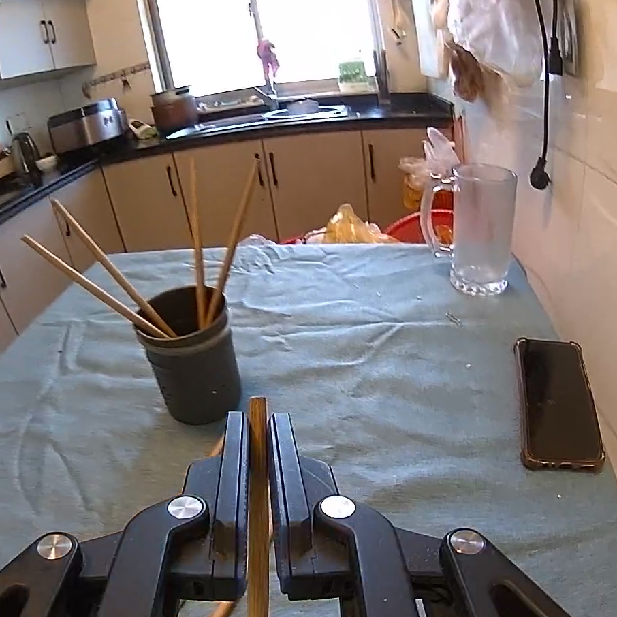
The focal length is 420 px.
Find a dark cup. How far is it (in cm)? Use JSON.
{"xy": [195, 369], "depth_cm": 33.4}
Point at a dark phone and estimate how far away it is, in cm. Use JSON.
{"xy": [562, 436], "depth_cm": 26.4}
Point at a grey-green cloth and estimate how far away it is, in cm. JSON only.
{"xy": [392, 372], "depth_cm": 38.4}
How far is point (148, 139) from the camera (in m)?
1.821
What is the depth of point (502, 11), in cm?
45.6
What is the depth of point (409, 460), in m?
0.300
